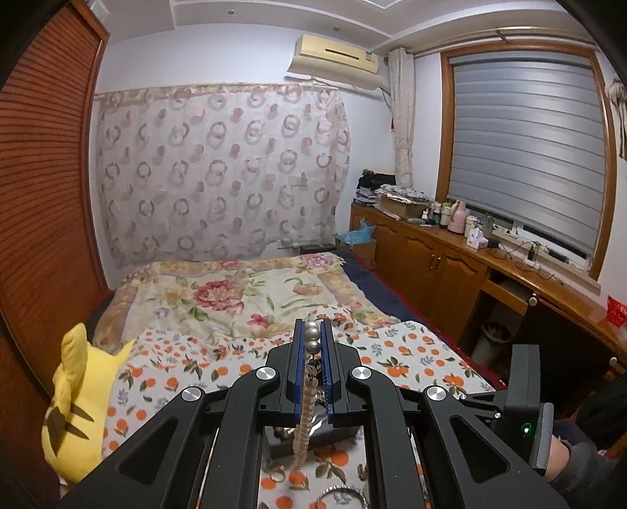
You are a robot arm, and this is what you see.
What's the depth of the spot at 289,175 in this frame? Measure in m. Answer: 2.03
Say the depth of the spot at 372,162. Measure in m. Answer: 2.26
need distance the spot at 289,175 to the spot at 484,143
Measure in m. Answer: 1.70
